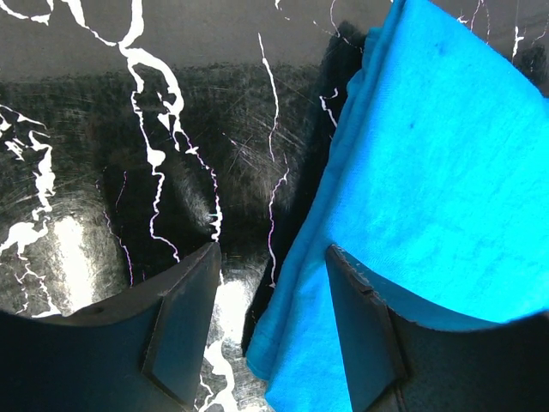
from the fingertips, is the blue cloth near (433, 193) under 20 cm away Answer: yes
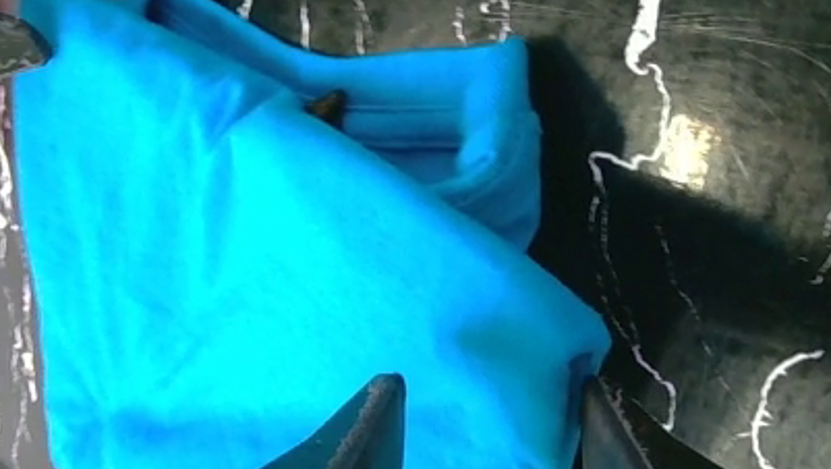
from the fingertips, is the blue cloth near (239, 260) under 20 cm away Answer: yes
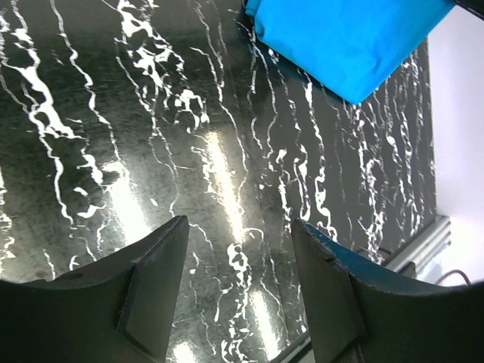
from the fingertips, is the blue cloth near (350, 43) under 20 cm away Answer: no
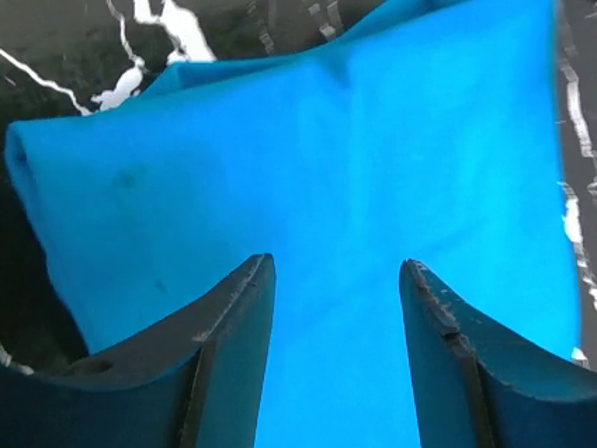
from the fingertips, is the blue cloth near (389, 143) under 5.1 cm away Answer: no
